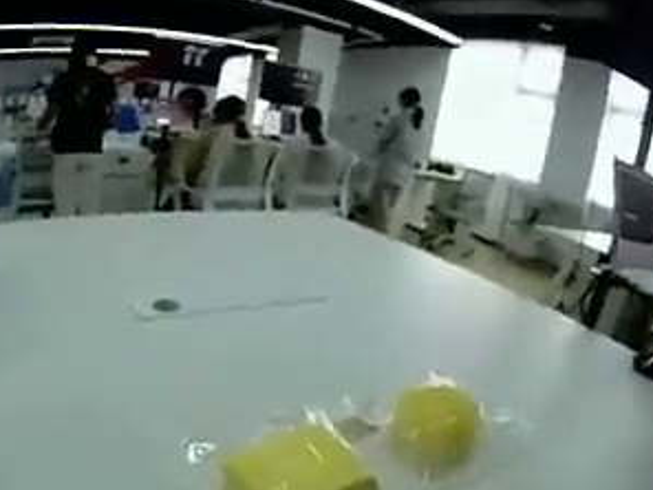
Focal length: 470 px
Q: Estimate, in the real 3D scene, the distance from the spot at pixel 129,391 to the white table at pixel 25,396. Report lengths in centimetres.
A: 11 centimeters.
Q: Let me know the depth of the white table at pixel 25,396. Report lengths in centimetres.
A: 35 centimeters.
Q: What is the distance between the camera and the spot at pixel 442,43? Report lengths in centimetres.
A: 595 centimeters.
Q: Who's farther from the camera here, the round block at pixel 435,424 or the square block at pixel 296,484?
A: The round block.
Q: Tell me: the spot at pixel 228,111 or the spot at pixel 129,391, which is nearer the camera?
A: The spot at pixel 129,391.
